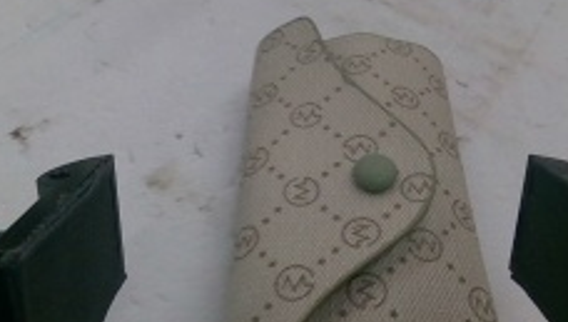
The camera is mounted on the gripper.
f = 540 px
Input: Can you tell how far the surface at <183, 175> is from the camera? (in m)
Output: 0.166 m.
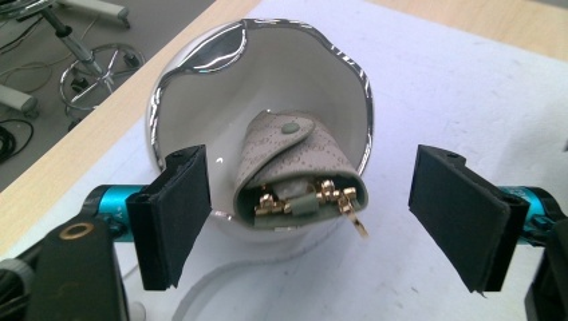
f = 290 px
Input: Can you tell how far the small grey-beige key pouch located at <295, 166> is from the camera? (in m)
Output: 0.134 m.
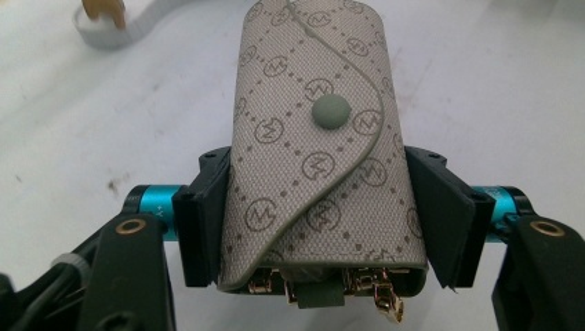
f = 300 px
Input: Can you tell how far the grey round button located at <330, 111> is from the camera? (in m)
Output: 0.075 m.
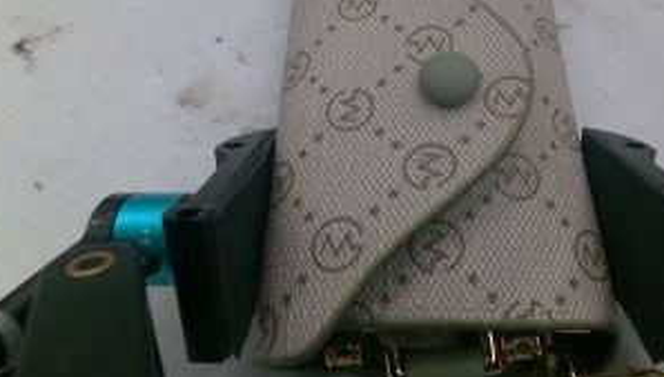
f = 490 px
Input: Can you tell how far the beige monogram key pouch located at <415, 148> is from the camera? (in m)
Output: 0.080 m.
